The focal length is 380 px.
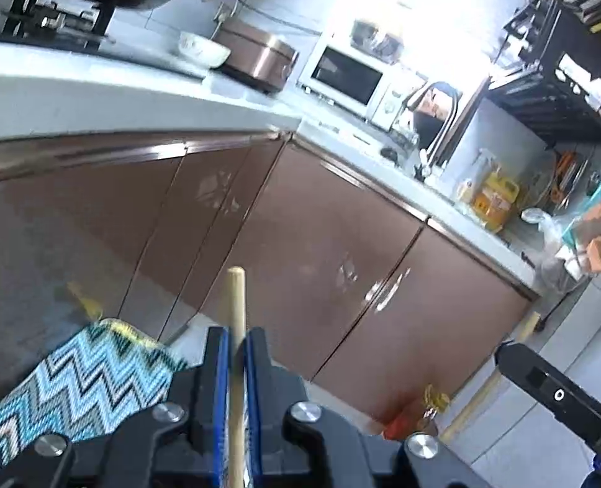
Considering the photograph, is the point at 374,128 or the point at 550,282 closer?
the point at 550,282

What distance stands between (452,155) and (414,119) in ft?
0.723

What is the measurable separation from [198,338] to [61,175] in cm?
109.4

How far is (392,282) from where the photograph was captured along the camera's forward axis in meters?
1.089

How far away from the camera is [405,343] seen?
1130 millimetres

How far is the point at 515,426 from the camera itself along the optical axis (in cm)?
94.1

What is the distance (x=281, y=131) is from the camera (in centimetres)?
90.9

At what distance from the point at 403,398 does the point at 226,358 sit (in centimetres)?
123.6

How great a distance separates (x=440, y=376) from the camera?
113.7cm

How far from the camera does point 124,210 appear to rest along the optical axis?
39.6cm

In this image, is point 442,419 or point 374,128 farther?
point 374,128

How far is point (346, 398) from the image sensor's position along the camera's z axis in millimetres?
1227

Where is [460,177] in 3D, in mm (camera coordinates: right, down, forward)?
(681, -269, 1486)

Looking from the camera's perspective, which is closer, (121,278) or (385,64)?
(121,278)

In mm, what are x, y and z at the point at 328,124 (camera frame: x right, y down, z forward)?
(124, -490, 1524)

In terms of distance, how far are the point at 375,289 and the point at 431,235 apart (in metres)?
0.225

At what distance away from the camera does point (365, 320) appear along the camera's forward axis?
1135 mm
